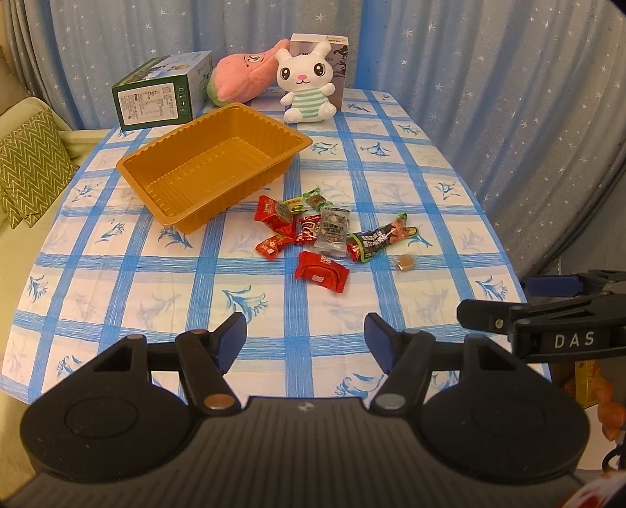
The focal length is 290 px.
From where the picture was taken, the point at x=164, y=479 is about three centimetres away.
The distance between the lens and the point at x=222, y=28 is seventy-two centimetres.
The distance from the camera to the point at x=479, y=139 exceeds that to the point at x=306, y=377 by fifty-six centimetres.
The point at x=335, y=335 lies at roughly thirty-two centimetres from the camera.
